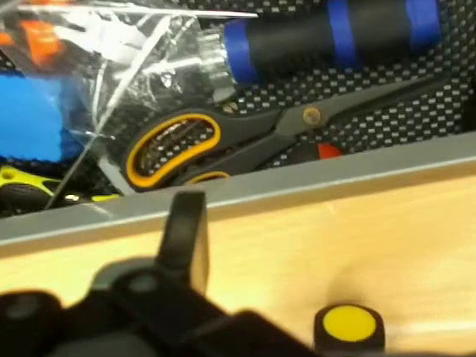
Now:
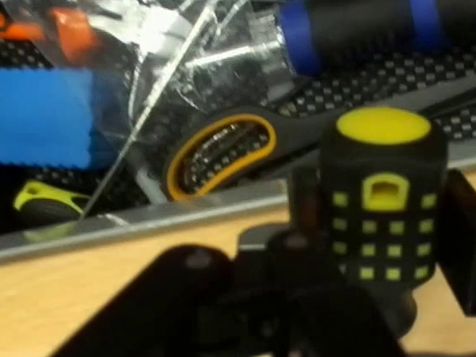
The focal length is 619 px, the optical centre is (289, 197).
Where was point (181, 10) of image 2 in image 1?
[138, 25]
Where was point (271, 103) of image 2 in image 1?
[216, 103]
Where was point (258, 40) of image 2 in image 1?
[205, 54]
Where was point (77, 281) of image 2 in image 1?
[65, 271]
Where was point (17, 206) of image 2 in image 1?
out of view
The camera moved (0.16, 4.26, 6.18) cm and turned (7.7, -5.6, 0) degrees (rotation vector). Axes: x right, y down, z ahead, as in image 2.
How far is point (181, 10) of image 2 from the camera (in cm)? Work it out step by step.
Same point in image 1: (138, 25)
Lens distortion: small
Without the rotation = (138, 25) rotated by (-7.7, 5.6, 0) degrees = (204, 114)
Parallax in y = 114 - 10 = 104 px
Pixels from centre = 114 - 197 = -83 px
Depth = (focal length * move down - pixels from centre * move ahead) / parallax = (619 * 4.26 - (-83) * 6.18) / 104 = (2636.94 - (-512.94)) / 104 = 3149.88 / 104 = 30.3 cm
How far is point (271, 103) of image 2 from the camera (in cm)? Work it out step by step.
Same point in image 1: (216, 103)
Lens distortion: small
Without the rotation = (216, 103) rotated by (-7.7, 5.6, 0) degrees = (277, 187)
Parallax in y = 187 - 103 = 84 px
Pixels from centre = 187 - 197 = -10 px
Depth = (focal length * move down - pixels from centre * move ahead) / parallax = (619 * 4.26 - (-10) * 6.18) / 84 = (2636.94 - (-61.8)) / 84 = 2698.74 / 84 = 32.1 cm
